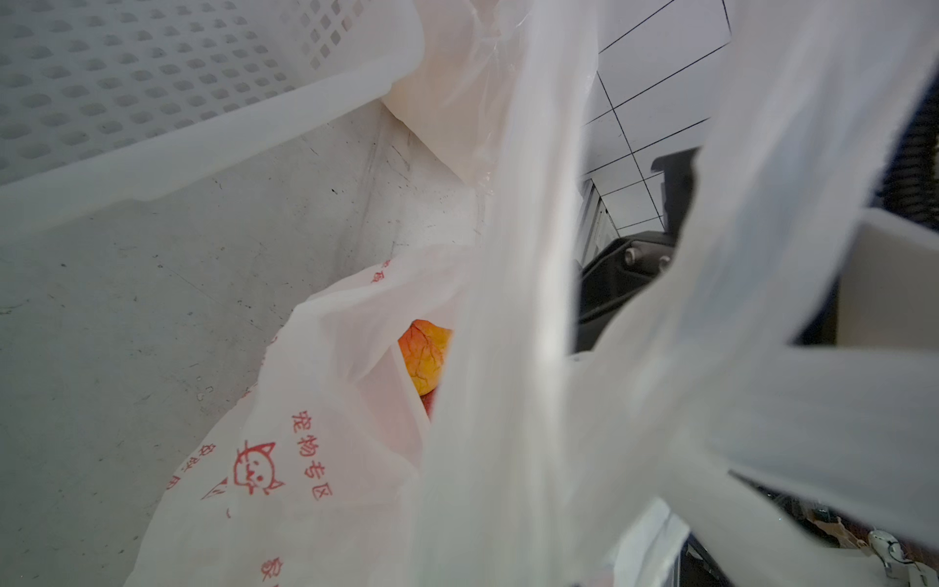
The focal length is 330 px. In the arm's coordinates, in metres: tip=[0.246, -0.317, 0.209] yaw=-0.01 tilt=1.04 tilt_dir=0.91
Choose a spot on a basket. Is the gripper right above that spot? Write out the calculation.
Basket: at (151, 90)
Where the gripper would land: (286, 435)
Offset right in the picture ≈ -0.104 m
Offset up in the picture ≈ 0.187 m
Picture right, in the arm's axes = (cos(yaw), sin(yaw)) = (cos(-0.01), sin(-0.01)) = (1.000, -0.010)
Picture up, in the arm's axes = (-sin(yaw), cos(yaw)) = (0.010, 1.000)
Move = offset right · picture right + offset up · picture up = -0.104 · (1.000, -0.010) + 0.187 · (0.010, 1.000) = (-0.102, 0.188) m
Target = tip + move = (0.246, -0.317) + (-0.102, 0.188) = (0.144, -0.129) m
Distance to move = √((-0.102)² + 0.188²) = 0.214 m
Lined up (within 0.02 m)? 0.214 ≥ 0.02, so no
